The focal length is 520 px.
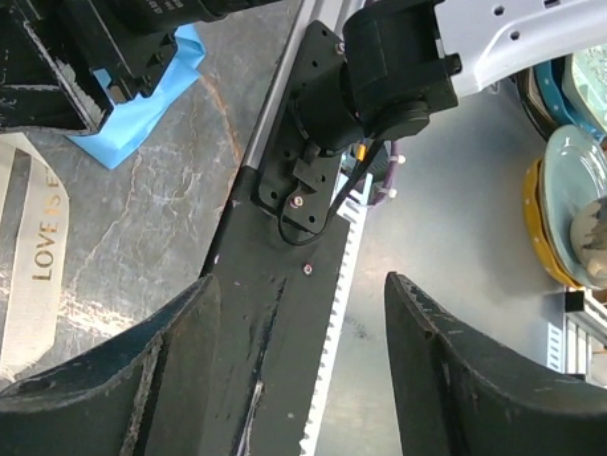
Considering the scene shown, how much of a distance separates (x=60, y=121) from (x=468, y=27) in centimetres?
23.6

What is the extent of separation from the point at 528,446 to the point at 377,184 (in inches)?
17.81

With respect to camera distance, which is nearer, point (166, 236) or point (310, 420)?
point (166, 236)

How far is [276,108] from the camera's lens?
435mm

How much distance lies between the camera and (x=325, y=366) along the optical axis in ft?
1.350

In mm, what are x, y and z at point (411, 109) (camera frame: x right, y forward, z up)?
(71, 339, 78)

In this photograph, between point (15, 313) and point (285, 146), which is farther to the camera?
point (285, 146)

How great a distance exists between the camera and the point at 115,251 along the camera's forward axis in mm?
327

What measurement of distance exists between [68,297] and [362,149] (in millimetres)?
301

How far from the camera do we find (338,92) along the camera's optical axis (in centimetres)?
39.1

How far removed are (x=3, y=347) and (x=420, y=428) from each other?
0.831 feet

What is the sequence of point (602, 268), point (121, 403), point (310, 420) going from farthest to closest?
point (602, 268)
point (310, 420)
point (121, 403)

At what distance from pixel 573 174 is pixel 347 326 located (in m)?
0.431

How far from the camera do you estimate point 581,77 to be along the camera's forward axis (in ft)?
2.241

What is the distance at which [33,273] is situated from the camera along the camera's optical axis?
0.962 feet

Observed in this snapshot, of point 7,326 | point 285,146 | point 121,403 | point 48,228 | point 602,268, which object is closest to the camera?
point 121,403

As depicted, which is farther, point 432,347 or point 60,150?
point 60,150

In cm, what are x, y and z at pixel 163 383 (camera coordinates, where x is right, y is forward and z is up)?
(-2.5, 9.5, -2.8)

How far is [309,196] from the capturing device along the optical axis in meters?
0.426

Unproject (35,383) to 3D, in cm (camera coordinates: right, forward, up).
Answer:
(-4.2, 8.1, -2.4)

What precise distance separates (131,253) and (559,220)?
53.4cm

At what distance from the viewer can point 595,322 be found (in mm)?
702

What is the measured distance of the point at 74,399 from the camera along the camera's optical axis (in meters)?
0.070
